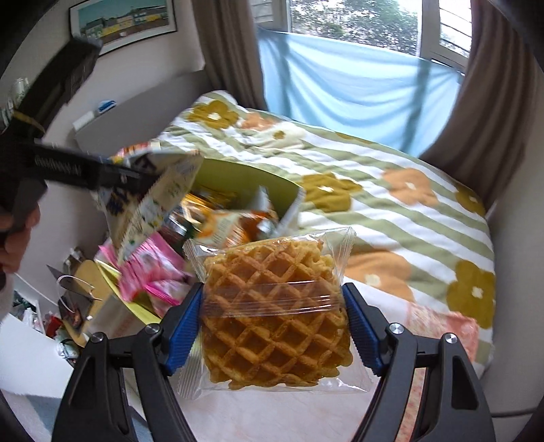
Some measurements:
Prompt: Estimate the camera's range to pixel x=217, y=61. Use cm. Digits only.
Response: 112.2

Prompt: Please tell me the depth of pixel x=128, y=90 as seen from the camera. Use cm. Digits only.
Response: 81.9

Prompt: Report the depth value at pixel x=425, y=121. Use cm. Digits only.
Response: 94.3

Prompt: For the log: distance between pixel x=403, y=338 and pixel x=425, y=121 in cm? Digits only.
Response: 150.2

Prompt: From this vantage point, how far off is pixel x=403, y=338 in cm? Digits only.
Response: 6.4

